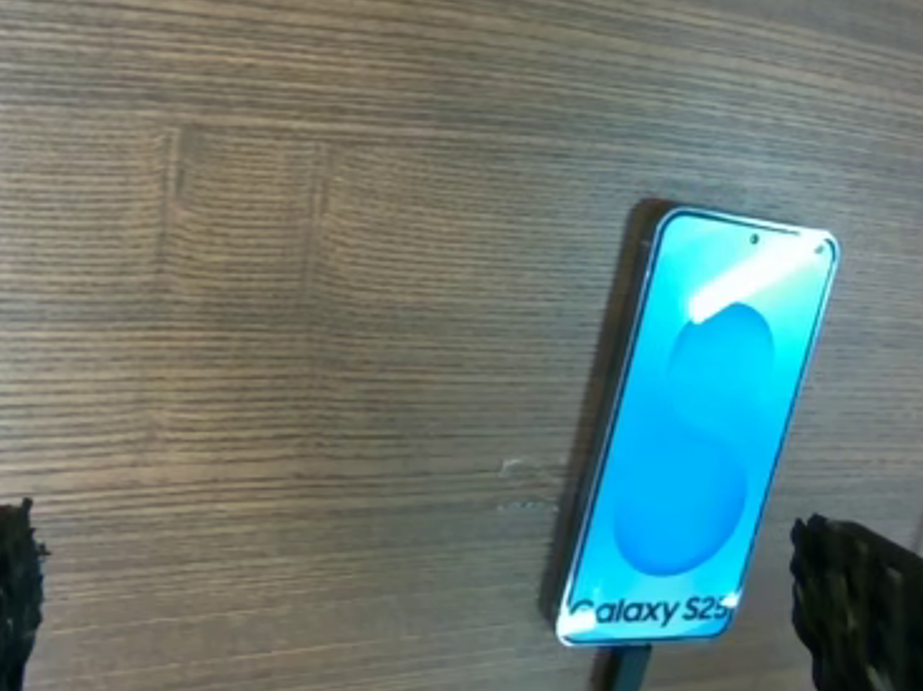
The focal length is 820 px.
gripper advance to level with the phone at <738, 275>: 6.1 inches.
